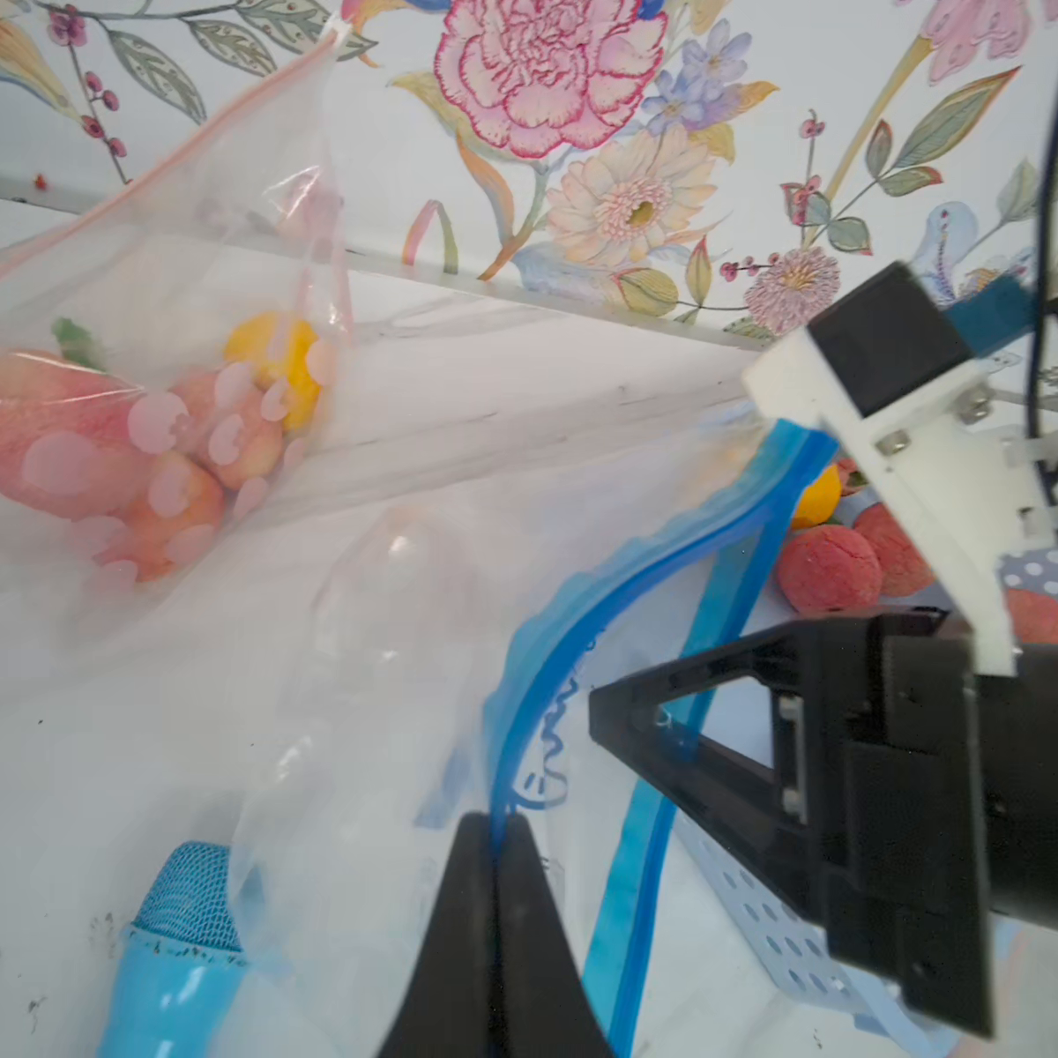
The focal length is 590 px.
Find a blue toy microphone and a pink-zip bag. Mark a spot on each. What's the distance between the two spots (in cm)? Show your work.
Blue toy microphone: at (186, 967), depth ≈ 20.6 cm
Pink-zip bag: at (109, 368), depth ≈ 23.7 cm
Gap in the image plane ≈ 20.7 cm
Depth gap = 23.7 − 20.6 = 3.1 cm
Straight-line distance = √(gap in the image plane² + depth gap²) = √(20.7² + 3.1²) = 20.9 cm
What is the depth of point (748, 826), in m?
0.142
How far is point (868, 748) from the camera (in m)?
0.120
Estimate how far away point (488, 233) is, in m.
0.502
